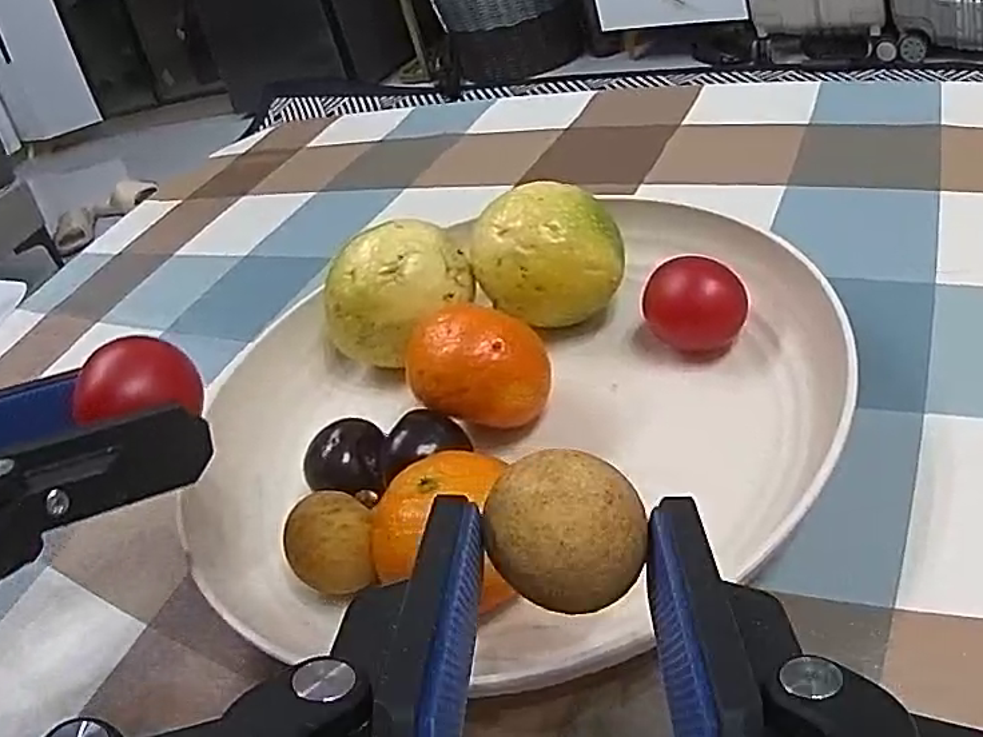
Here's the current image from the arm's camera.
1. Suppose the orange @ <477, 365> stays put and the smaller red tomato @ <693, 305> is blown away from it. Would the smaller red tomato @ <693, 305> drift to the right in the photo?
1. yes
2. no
1.
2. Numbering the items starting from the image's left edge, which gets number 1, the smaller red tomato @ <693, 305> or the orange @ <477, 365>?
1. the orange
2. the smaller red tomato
1.
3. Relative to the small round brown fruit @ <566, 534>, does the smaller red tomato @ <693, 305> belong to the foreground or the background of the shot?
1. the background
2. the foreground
1.
